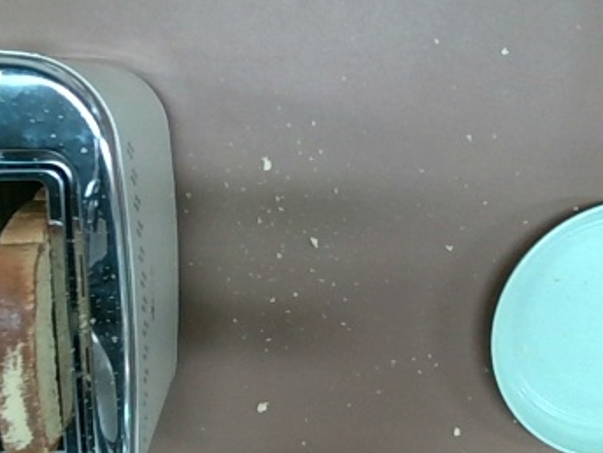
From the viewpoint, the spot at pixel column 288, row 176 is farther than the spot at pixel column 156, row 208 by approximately 85 mm.
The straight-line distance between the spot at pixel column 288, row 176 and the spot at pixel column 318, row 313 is 105 mm.
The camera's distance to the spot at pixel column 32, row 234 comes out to 288 mm.
